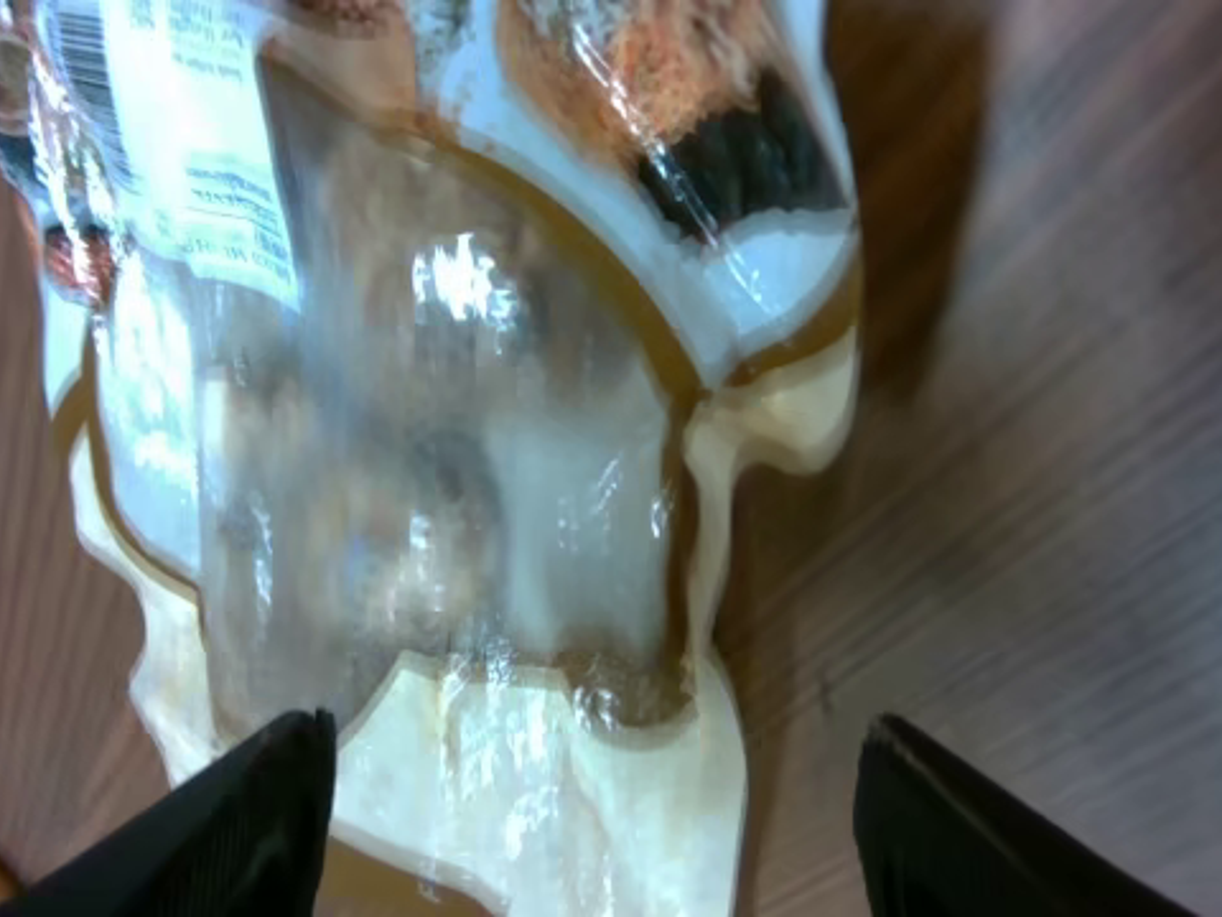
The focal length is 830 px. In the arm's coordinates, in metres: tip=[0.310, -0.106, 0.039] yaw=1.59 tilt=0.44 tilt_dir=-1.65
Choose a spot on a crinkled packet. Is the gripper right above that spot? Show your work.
Crinkled packet: at (441, 230)
Spot straight below the gripper: (681, 622)
Error right in the picture: about -0.032 m
Error up in the picture: about 0.055 m
Picture right, in the arm's axes = (cos(yaw), sin(yaw)) = (cos(1.59), sin(1.59)) = (-0.019, 1.000)
Picture up, in the arm's axes = (-sin(yaw), cos(yaw)) = (-1.000, -0.019)
Move = error right * picture right + error up * picture up = -0.032 * (-0.019, 1.000) + 0.055 * (-1.000, -0.019) = (-0.054, -0.033) m
New position = tip + move = (0.310, -0.106) + (-0.054, -0.033) = (0.256, -0.139) m
Distance to move = sqrt((-0.054)^2 + (-0.033)^2) = 0.063 m
Lined up (within 0.02 m)? 0.063 >= 0.02, so no
